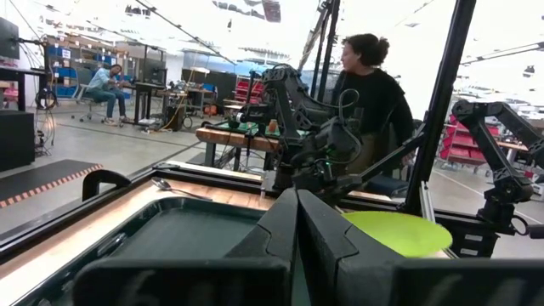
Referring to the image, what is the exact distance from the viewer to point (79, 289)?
0.04 m

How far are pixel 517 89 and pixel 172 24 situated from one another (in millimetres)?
6217

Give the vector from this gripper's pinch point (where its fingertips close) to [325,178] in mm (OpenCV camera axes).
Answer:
(105, 34, 503)

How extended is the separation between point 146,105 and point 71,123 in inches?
53.66

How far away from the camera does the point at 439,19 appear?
168.89 inches

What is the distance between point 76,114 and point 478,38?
7.52 m

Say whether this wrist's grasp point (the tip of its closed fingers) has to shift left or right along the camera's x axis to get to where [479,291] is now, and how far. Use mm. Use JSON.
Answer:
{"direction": "right", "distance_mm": 18}

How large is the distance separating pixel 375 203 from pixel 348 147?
11.64 inches

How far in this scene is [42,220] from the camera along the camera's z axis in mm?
448

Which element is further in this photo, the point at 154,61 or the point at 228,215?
the point at 154,61

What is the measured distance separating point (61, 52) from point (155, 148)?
2.64 m

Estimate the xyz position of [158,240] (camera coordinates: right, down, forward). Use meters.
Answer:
(-0.203, 0.150, 0.482)

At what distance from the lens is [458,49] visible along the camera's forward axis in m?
0.68

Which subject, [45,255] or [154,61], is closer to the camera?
[45,255]

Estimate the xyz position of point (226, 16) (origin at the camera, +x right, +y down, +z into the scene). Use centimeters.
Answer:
(-89.2, -260.1, 514.4)

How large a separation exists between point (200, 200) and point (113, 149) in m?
4.08

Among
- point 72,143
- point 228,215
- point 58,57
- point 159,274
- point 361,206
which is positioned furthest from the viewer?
point 58,57

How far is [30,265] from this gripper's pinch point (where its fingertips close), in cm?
44.8

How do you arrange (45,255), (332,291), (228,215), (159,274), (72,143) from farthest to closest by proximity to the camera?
(72,143), (228,215), (45,255), (332,291), (159,274)

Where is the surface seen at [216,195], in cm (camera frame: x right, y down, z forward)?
(-15.2, 10.6, 72.7)

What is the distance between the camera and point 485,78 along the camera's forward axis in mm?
4604

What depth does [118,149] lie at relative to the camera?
4.08 m

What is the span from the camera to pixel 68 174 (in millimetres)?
2953

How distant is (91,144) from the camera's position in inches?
164.71

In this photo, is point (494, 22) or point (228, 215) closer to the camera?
point (228, 215)

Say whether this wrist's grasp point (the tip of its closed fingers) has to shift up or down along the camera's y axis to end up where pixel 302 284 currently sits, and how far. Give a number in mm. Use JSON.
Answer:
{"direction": "down", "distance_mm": 179}

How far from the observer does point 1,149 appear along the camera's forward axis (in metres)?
2.80
